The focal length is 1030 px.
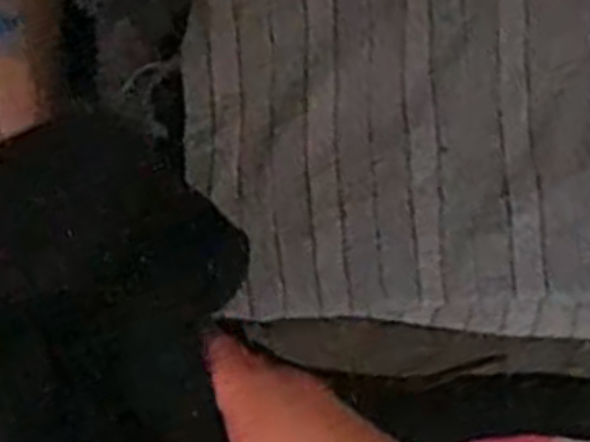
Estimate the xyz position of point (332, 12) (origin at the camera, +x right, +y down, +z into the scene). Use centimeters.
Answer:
(2.2, -12.5, 62.3)

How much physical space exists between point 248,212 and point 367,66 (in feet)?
0.369

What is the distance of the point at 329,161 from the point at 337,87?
0.045 m

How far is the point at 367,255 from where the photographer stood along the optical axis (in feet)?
2.049

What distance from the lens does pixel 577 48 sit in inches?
25.18

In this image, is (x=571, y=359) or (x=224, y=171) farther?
(x=571, y=359)

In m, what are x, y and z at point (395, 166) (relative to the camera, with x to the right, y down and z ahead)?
(0.058, -0.032, 0.627)

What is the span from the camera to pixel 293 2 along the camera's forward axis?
62.1 centimetres

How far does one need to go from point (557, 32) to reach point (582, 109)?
0.048 meters

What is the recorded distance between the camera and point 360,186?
2.048 ft

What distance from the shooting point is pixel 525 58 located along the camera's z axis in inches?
25.16

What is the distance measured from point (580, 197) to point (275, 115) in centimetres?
18.4

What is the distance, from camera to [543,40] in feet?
2.097

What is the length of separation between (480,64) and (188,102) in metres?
0.176

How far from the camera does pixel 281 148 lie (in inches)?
24.32

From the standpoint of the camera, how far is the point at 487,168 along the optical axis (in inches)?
24.92

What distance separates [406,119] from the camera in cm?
62.8

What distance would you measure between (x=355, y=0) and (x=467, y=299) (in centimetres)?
19.0

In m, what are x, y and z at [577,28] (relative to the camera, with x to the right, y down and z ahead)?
(0.165, -0.114, 0.639)
